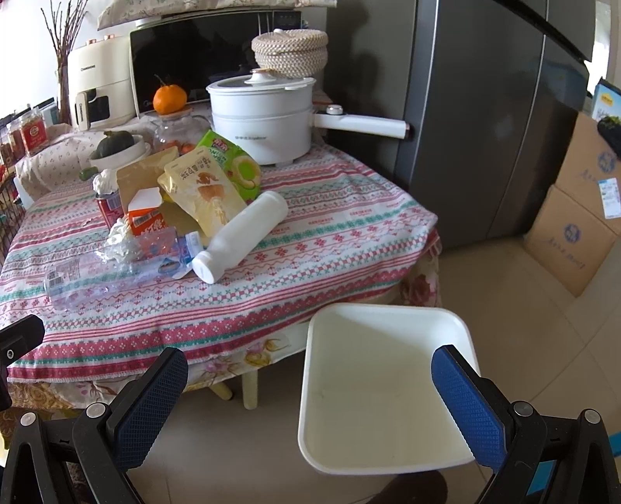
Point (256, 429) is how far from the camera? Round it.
43 cm
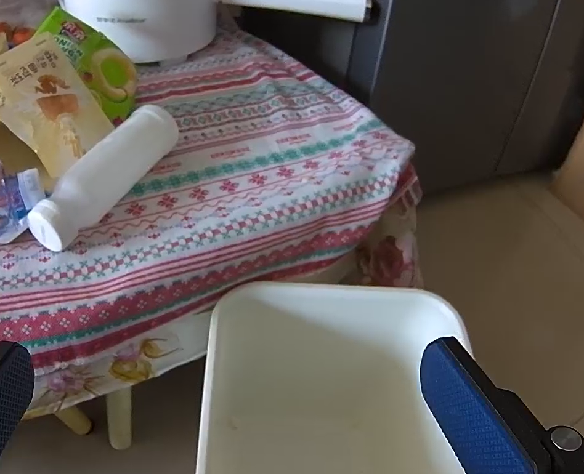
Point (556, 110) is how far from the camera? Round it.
89 cm
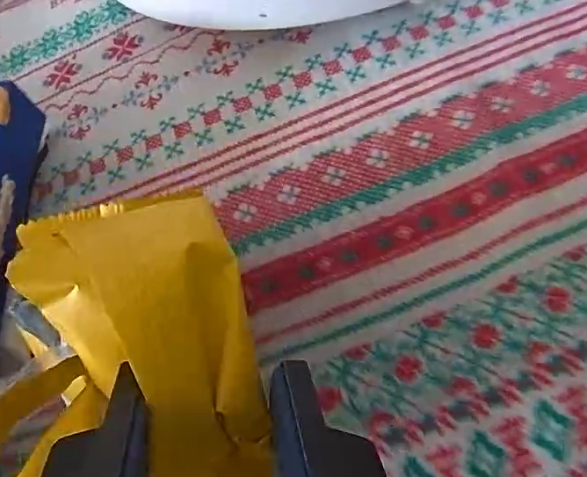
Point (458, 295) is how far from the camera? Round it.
15 cm
